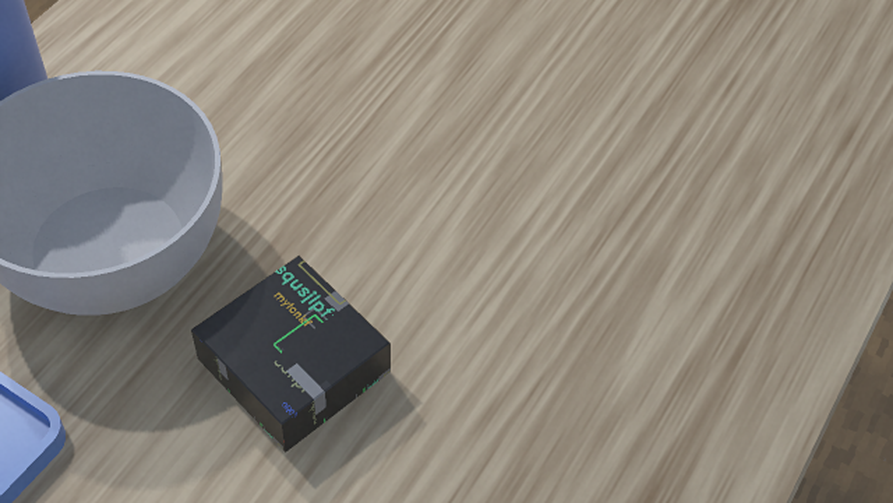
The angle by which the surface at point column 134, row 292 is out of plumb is 12°.
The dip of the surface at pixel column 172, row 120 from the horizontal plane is 81°.
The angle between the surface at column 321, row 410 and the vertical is 0°.
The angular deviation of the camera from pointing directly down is 36°.
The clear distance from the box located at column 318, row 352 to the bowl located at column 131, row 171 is 1.0 in.
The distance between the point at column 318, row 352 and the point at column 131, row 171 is 6.7 in.
